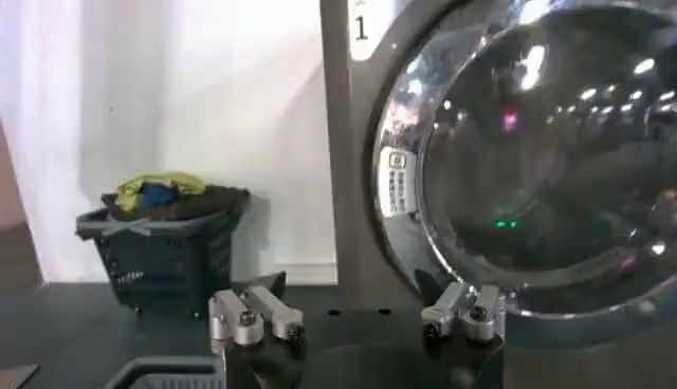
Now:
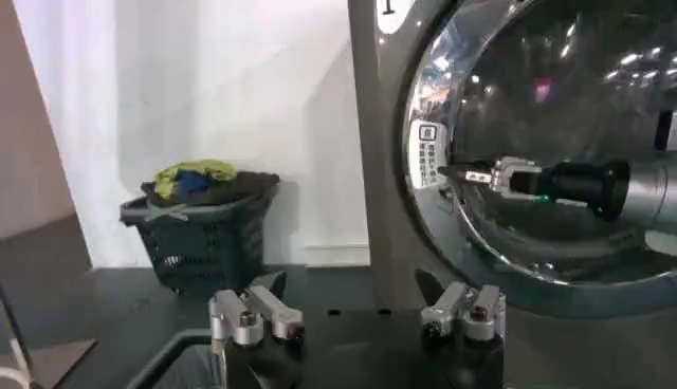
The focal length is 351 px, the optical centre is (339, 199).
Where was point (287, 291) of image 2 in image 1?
hidden
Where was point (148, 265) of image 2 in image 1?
[105, 282]
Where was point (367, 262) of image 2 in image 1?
[335, 281]
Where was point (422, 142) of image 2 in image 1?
[392, 169]
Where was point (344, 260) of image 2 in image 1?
[314, 278]
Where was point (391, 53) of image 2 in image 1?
[364, 77]
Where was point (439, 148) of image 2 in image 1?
[408, 176]
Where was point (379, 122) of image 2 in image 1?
[349, 146]
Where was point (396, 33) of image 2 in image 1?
[368, 59]
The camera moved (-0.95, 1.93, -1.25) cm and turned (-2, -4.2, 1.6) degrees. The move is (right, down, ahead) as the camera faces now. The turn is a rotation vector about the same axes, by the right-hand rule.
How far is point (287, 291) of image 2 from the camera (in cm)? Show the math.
In image 1: hidden, so can't triangulate
Estimated depth ≈ 125.5 cm
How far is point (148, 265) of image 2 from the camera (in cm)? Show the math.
In image 1: (105, 282)
Lens distortion: small
With the camera's turn undone = (105, 282) rotated by (2, 4.2, -1.6) degrees = (144, 272)
Shift in y = 272 - 265 = 7 px, too small to triangulate
Estimated depth ≈ 158.0 cm
